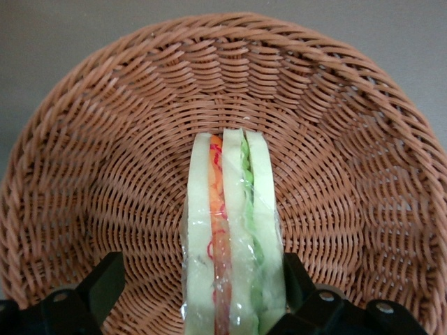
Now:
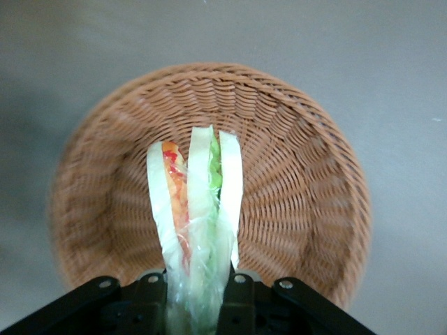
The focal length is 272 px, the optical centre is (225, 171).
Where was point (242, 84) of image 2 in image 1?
[259, 42]
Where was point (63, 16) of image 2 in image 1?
out of view
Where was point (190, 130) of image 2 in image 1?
[187, 122]
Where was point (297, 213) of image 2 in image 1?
[343, 221]
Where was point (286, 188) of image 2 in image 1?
[325, 189]
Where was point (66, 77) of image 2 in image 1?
[14, 63]
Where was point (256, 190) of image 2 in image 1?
[286, 194]
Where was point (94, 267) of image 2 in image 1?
hidden
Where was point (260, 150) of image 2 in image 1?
[286, 140]
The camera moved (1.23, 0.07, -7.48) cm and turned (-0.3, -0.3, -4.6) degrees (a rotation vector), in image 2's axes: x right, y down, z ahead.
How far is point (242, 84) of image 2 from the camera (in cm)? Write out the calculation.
Match in image 1: (259, 42)
Lens distortion: small
With the camera's turn undone = (259, 42) rotated by (0.3, 0.3, 4.6) degrees = (271, 43)
Shift in y = 43 - 84 = -41 px
Pixels from centre = 43 - 171 = -128 px
Depth = (focal length × move down - pixels from centre × move ahead) / shift = (272 × 0.07 - (-128) × (-7.48)) / (-41) = (19.04 - 957.44) / (-41) = -938.4 / (-41) = 22.9 cm
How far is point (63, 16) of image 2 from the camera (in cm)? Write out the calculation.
Match in image 1: out of view, so can't triangulate
Depth by eye ≈ 28.2 cm
